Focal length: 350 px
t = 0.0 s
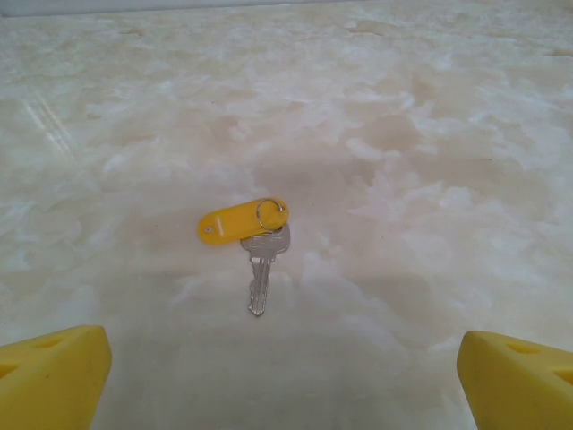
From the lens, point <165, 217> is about 0.194 m away.
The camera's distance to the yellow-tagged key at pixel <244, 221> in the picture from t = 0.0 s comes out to 0.186 m.
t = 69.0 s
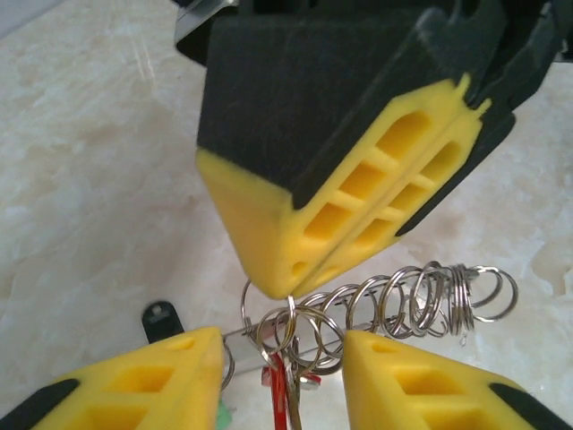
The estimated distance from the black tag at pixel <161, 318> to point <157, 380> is 0.170 m.
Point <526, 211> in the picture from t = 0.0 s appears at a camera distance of 0.188 m.
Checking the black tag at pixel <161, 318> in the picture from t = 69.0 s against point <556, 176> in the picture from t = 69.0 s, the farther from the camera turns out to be point <556, 176> in the picture from t = 69.0 s.
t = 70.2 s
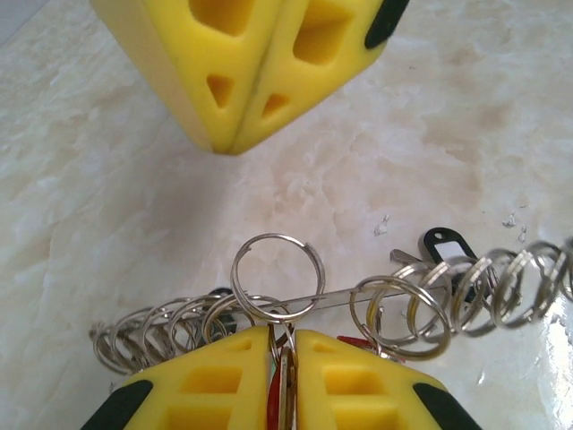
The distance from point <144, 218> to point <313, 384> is 0.217 m.
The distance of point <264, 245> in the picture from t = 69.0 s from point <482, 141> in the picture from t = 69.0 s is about 0.054 m.
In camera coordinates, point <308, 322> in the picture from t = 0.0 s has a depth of 0.156 m.
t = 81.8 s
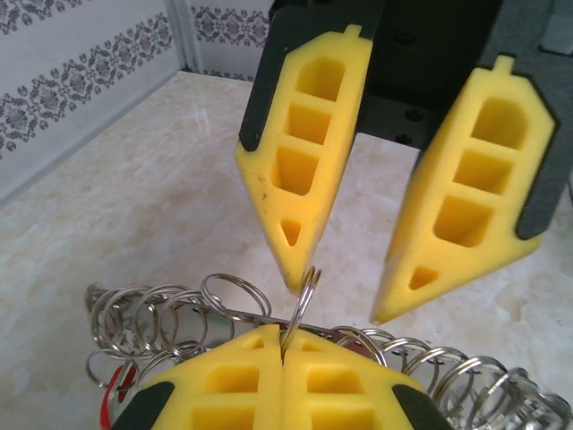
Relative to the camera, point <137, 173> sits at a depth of 0.520 m.
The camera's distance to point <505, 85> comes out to 0.077 m.
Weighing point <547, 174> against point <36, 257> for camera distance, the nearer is point <547, 174>.
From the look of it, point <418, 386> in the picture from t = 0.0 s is 0.139 m from the camera.
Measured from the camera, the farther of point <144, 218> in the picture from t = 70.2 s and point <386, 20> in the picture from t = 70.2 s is point <144, 218> in the picture from t = 70.2 s.
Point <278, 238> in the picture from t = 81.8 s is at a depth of 0.087 m.
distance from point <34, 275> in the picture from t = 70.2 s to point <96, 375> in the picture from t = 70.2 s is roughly 0.095 m
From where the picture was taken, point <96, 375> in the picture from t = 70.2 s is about 0.199 m away.
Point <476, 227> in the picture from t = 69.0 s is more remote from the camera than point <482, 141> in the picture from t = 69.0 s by 0.208 m.
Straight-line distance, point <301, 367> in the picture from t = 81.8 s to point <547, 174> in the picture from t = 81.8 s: 0.066 m.
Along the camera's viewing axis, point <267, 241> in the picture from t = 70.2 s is 0.225 m out.
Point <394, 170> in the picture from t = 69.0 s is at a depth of 0.068 m.
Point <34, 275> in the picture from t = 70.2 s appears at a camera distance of 0.244 m.
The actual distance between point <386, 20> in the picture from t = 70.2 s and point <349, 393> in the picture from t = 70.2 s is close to 0.074 m.
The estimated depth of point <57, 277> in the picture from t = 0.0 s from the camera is 0.174 m.
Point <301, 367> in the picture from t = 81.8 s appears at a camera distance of 0.070 m.
